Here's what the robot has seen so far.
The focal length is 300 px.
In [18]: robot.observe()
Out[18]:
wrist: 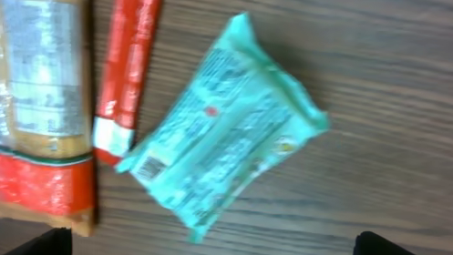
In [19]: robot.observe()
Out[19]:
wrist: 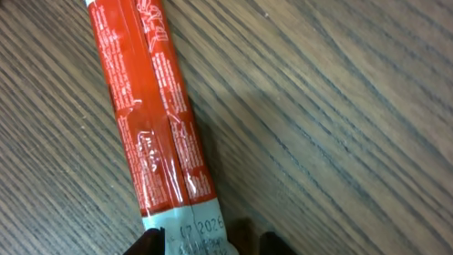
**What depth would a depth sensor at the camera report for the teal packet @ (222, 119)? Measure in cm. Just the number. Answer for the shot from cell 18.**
16.5

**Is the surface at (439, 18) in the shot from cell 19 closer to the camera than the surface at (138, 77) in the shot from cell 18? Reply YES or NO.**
YES

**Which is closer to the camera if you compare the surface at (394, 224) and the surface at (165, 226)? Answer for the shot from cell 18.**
surface at (394, 224)

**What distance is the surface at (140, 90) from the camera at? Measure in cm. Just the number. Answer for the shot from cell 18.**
19.2

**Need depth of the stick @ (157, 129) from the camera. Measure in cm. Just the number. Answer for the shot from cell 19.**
10.9

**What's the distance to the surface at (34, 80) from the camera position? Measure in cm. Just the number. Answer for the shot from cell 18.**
17.6

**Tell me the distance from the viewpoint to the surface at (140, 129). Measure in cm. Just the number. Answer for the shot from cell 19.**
10.9

